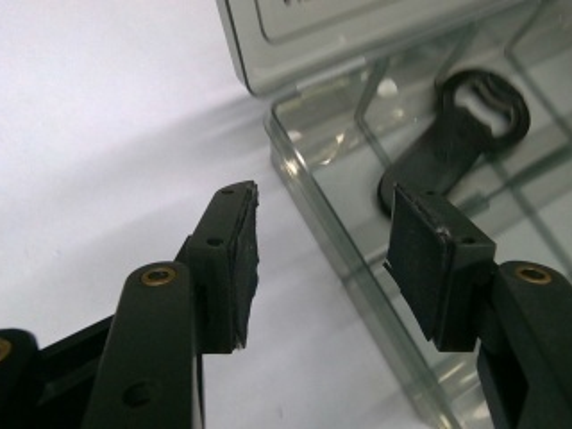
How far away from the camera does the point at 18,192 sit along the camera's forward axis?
0.162 metres

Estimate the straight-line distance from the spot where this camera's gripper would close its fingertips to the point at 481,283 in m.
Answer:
0.044

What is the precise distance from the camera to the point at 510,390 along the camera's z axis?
6.6cm

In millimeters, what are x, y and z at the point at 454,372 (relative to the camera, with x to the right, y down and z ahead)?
(68, 63, 152)

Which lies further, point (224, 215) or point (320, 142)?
point (320, 142)

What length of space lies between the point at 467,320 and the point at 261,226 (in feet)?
0.326

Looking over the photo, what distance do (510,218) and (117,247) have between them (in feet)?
0.567

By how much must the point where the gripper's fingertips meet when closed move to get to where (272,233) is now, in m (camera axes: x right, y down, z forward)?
(-0.020, 0.006, 0.054)

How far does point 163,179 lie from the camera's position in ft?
0.554

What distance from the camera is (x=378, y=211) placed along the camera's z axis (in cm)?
17.1

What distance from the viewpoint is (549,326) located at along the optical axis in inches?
2.30

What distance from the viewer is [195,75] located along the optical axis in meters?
0.186

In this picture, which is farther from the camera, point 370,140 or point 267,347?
point 370,140

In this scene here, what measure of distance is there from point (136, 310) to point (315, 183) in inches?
4.48

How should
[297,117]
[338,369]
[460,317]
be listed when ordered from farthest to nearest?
[297,117]
[338,369]
[460,317]

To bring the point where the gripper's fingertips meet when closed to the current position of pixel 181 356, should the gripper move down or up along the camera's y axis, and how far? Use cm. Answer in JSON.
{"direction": "down", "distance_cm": 1.8}

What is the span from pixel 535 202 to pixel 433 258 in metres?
0.129

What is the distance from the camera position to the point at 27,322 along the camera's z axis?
14.7 cm

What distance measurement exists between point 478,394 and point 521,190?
9.5cm

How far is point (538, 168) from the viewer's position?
184 mm

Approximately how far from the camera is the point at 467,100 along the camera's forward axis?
19.1 centimetres

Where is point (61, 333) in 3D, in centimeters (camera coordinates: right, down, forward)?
(-8.3, 4.4, 14.7)

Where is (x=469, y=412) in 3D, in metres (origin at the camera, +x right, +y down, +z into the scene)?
(0.072, 0.077, 0.149)

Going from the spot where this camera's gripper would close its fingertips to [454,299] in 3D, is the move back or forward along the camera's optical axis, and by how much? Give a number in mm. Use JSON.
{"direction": "back", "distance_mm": 31}

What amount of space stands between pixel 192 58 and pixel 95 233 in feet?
0.309

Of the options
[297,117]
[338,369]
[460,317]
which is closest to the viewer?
[460,317]

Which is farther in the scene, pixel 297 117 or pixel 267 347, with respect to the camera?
pixel 297 117
